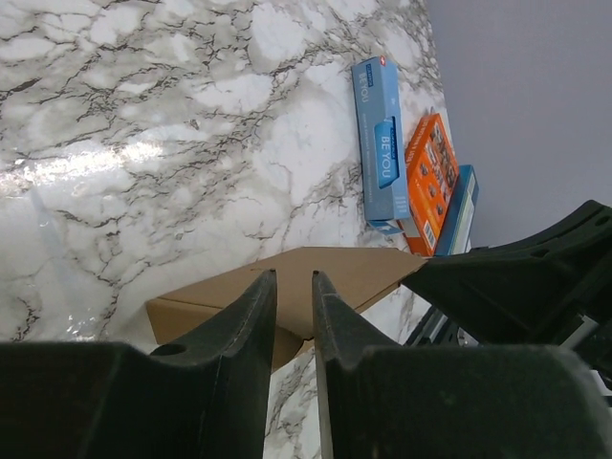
If the gripper visits the orange printed packet at column 430, row 177 and then comes home, is the homeward part of the trip rightward as seen from the wrist camera?
=> No
If the right side of the image is trimmed away right up to the gripper, is the orange printed packet at column 430, row 177 removed?
=> Yes
